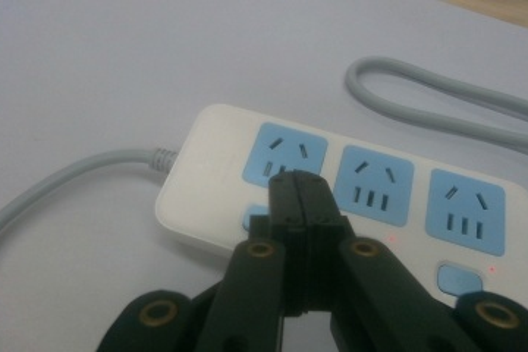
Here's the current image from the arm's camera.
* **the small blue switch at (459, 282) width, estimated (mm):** 11
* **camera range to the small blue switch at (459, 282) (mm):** 129
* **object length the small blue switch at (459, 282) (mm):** 18
